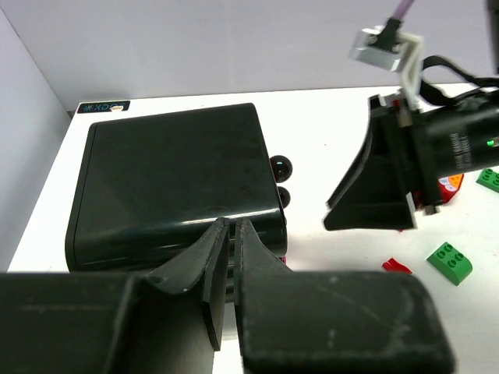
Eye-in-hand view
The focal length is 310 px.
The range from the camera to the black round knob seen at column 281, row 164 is 33.2 cm.
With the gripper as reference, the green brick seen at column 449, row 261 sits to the right.
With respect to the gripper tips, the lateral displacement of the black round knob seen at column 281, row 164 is 4.6 cm to the right.
